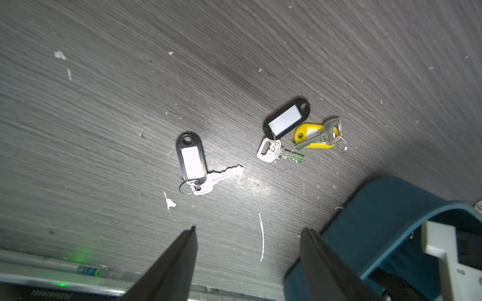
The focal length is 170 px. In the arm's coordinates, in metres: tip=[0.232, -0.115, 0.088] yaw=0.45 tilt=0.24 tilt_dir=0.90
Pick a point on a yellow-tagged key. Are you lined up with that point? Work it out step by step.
Yellow-tagged key: at (307, 130)
Where the gripper would land: (226, 171)
Gap right in the image ≈ 0.080 m
Gap up in the image ≈ 0.036 m
Image right, in the arm's axes = (cos(yaw), sin(yaw)) = (cos(0.45), sin(0.45)) = (0.900, 0.435)
Image up, in the arm's axes = (-sin(yaw), cos(yaw)) = (-0.435, 0.900)
Move = gap right × image right + gap up × image up = 0.080 × (0.900, 0.435) + 0.036 × (-0.435, 0.900) = (0.056, 0.067) m
Goal = tip + move = (0.232, -0.115) + (0.056, 0.067) = (0.288, -0.048) m
Length of the move = √(0.056² + 0.067²) = 0.087 m
Lined up (within 0.02 m)? 0.087 ≥ 0.02, so no
